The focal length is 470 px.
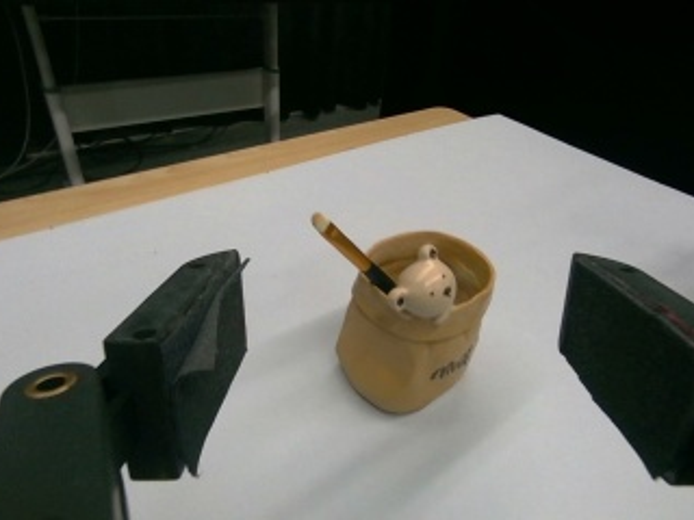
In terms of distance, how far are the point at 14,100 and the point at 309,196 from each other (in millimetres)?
1420

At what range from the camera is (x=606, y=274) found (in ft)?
0.283

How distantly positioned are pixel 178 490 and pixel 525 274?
0.300 metres

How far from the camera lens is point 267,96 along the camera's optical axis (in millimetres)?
1738

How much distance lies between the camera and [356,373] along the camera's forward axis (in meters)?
0.267

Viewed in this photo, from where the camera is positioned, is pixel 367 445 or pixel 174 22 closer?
pixel 367 445

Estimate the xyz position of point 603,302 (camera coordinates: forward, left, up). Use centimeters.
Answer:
(8.5, -4.7, -0.8)

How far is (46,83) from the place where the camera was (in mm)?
1368

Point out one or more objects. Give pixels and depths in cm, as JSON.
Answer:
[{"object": "pot", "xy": [415, 334], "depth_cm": 23.4}, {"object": "pencil", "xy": [354, 254], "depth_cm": 21.5}]

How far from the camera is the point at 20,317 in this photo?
1.002 ft

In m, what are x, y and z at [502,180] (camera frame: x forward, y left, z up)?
(0.522, -0.173, 0.089)

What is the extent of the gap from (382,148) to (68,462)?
536mm

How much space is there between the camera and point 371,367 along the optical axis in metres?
0.256

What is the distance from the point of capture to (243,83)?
1728 mm

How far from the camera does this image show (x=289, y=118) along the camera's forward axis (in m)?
2.285

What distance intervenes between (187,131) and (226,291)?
7.264 feet

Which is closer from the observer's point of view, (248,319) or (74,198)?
(248,319)

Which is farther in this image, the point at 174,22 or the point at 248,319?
the point at 174,22
